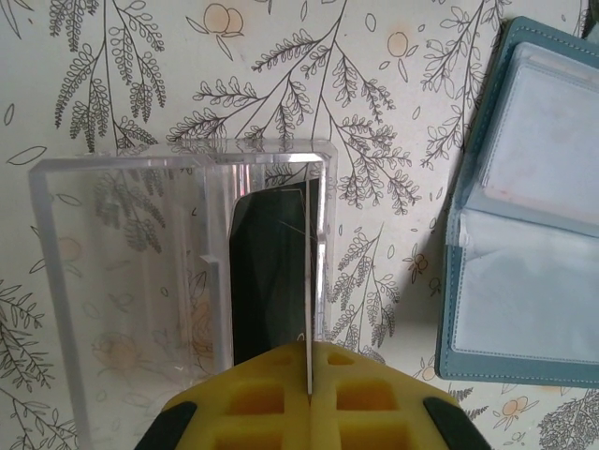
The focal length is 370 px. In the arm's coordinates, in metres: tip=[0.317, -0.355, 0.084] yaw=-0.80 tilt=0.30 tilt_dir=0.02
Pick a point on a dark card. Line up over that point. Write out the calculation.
Dark card: pixel (269, 281)
Going straight down, the gripper lands at: (284, 293)
Offset right in the image ≈ -0.006 m
Offset up in the image ≈ 0.004 m
Image right, in the arm's axes = (cos(yaw), sin(yaw)) = (cos(-0.80), sin(-0.80)) = (0.697, -0.717)
Image up, in the arm's axes = (-sin(yaw), cos(yaw)) = (0.717, 0.697)
Move = offset right · image right + offset up · image up = -0.006 · (0.697, -0.717) + 0.004 · (0.717, 0.697) = (-0.001, 0.007) m
New position = tip + move = (0.317, -0.355) + (-0.001, 0.007) = (0.316, -0.348) m
Length of the move = √((-0.001)² + 0.007²) = 0.007 m
Lined up before moving (within 0.02 m)? 0.007 < 0.02, so yes
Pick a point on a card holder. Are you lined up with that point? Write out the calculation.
Card holder: pixel (524, 281)
Going straight down, the gripper lands at: (284, 293)
Offset right in the image ≈ 0.116 m
Offset up in the image ≈ -0.012 m (as if seen from straight overhead; perspective puts the point's pixel above the landing spot)
Image right, in the arm's axes = (cos(yaw), sin(yaw)) = (cos(-0.80), sin(-0.80)) = (0.697, -0.717)
Image up, in the arm's axes = (-sin(yaw), cos(yaw)) = (0.717, 0.697)
Move = offset right · image right + offset up · image up = 0.116 · (0.697, -0.717) + (-0.012) · (0.717, 0.697) = (0.072, -0.092) m
New position = tip + move = (0.317, -0.355) + (0.072, -0.092) = (0.389, -0.447) m
Length of the move = √(0.072² + (-0.092)²) = 0.117 m
Lined up (within 0.02 m)? 0.117 ≥ 0.02, so no
